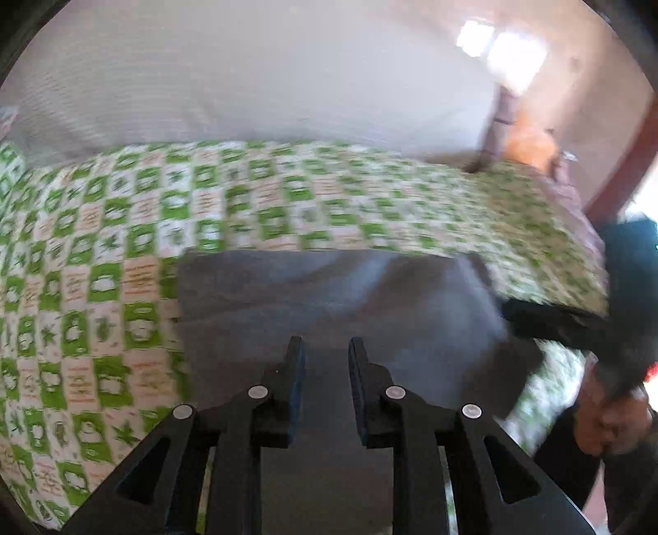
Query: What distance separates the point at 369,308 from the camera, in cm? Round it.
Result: 19 cm.
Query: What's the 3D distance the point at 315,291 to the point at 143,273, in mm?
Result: 158 mm.
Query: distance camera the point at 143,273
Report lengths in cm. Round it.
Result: 18 cm.
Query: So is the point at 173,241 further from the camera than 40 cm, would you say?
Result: No.
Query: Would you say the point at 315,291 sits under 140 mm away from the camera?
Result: No.
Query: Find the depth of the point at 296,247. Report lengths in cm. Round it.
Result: 25 cm.
